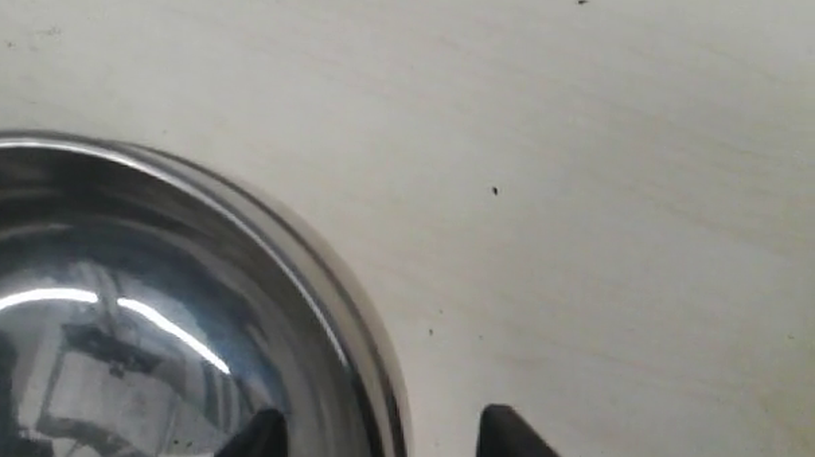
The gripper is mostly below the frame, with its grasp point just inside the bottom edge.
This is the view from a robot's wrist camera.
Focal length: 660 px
Find the offset of the dimpled steel bowl @ (141, 305) from the fingertip point, expressed in the gripper frame. A rough figure will do.
6 centimetres left; 0 centimetres up; 6 centimetres forward

